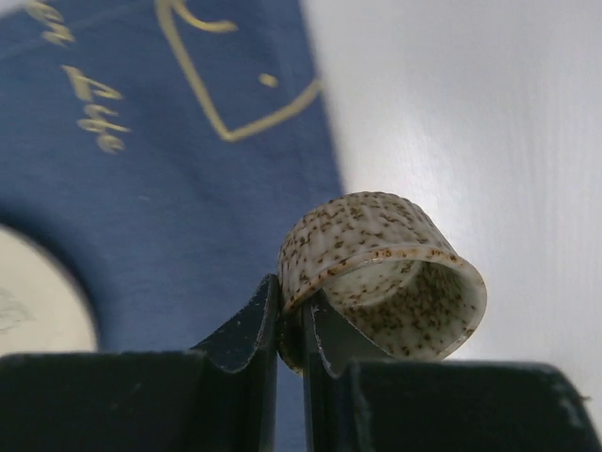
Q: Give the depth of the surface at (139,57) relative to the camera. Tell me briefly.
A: 23.1 cm or so.
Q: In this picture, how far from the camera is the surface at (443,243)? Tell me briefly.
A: The camera is 11.7 cm from the surface at (443,243).
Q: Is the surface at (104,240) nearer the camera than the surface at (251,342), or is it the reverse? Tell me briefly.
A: Closer: the surface at (251,342)
